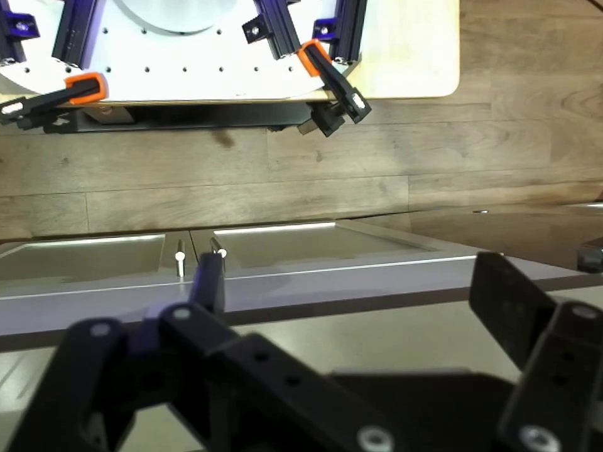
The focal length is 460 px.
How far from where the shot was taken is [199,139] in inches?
49.39

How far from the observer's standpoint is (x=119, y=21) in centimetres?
47.3

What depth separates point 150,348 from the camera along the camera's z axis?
108 mm

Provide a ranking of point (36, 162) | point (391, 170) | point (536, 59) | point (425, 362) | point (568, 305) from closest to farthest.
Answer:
1. point (568, 305)
2. point (425, 362)
3. point (36, 162)
4. point (391, 170)
5. point (536, 59)

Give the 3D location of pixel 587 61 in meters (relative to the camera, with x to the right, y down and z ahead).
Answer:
(0.928, -0.537, 1.587)

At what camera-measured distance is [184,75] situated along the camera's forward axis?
0.492 metres

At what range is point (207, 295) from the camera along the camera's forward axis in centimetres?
12.6

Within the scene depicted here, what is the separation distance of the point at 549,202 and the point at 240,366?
1.710m

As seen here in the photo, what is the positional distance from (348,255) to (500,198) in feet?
3.304

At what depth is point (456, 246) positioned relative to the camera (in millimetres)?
730

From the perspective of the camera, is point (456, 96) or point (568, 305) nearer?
point (568, 305)

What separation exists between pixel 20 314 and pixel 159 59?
292 mm

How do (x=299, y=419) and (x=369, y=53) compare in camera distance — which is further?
(x=369, y=53)

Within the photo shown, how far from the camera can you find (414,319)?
372mm

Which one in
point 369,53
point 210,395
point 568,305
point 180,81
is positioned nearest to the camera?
point 210,395

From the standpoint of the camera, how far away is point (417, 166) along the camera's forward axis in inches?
57.08

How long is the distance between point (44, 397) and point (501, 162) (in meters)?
1.610

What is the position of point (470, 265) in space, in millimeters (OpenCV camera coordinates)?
(203, 48, 578)

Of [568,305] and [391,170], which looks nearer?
[568,305]

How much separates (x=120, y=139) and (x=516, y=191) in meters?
1.229

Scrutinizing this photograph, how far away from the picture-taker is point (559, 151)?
5.189 ft

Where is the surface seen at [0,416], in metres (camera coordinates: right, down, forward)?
(-0.211, 0.134, 0.308)

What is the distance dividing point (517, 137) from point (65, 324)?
1509 millimetres
